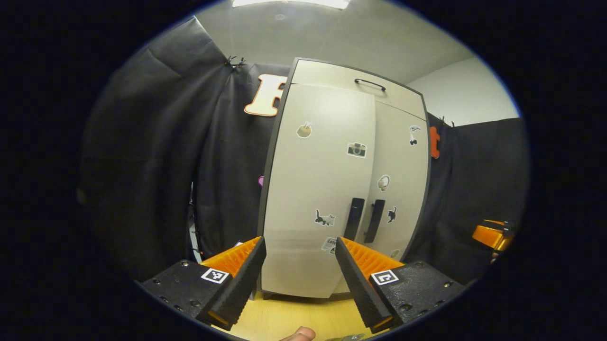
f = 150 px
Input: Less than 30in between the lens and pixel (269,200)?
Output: yes
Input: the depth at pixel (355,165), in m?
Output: From the viewpoint of this photo, pixel (355,165) is 0.365m away.
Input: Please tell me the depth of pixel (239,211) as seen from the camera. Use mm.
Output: The z-distance from the camera to pixel (239,211) is 705mm.
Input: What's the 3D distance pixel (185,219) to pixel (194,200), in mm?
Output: The Euclidean distance from pixel (185,219) to pixel (194,200) measures 124mm.
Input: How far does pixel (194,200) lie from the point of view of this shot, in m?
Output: From where the picture was taken, pixel (194,200) is about 0.604m away.
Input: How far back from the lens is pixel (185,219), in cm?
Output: Along the camera's viewing axis, pixel (185,219) is 53.2cm out.
